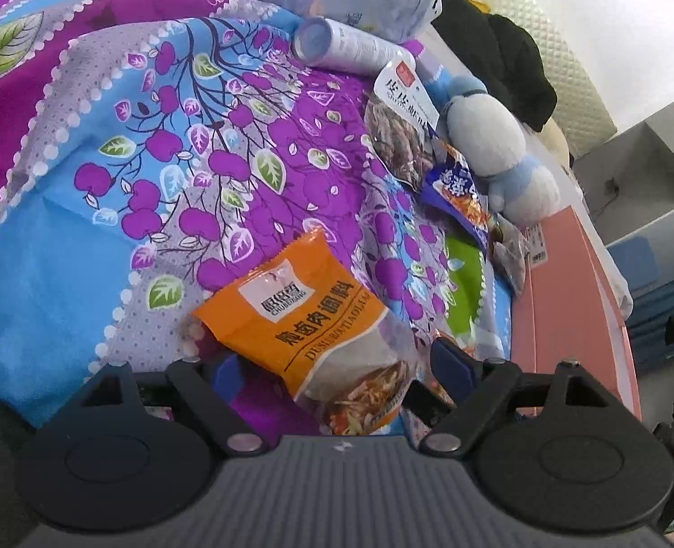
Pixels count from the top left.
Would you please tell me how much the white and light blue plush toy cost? The photo can't show its price.
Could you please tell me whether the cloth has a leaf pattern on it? Yes, it does.
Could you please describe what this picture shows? A black gripper is over an orange and clear food packet on a colourful patterned cloth, with other packets, a white cylindrical container, a plush toy and a pink box-like object nearby.
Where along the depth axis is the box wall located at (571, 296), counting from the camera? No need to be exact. 32 cm
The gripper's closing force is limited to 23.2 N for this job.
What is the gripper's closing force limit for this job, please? 23.2 N
